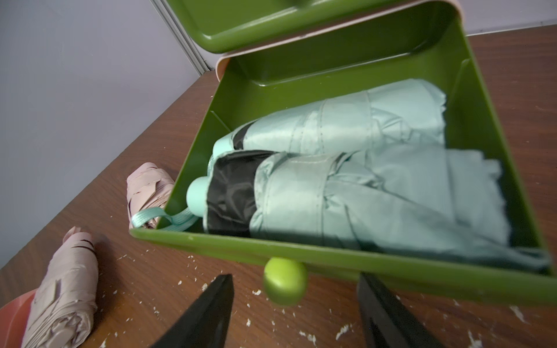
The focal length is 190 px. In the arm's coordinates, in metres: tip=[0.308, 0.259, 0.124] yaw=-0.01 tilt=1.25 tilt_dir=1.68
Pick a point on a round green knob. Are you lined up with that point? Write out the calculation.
Round green knob: pixel (285, 274)
Spot straight below the gripper: (284, 286)
Offset right in the picture ~ 0.001 m
Offset up in the picture ~ 0.005 m
Picture right, in the arm's axes = (cos(yaw), sin(yaw)) = (cos(-0.01), sin(-0.01)) = (1.000, -0.010)
Picture up, in the arm's axes = (-sin(yaw), cos(yaw)) = (0.010, 1.000)
Move = offset right * picture right + offset up * picture up = 0.001 * (1.000, -0.010) + 0.005 * (0.010, 1.000) = (0.001, 0.005) m
Target = tip + move = (0.308, 0.259) + (0.001, 0.005) = (0.309, 0.264) m
Distance to move = sqrt(0.001**2 + 0.005**2) = 0.005 m
Lined up (within 0.02 m)? 0.005 < 0.02, so yes
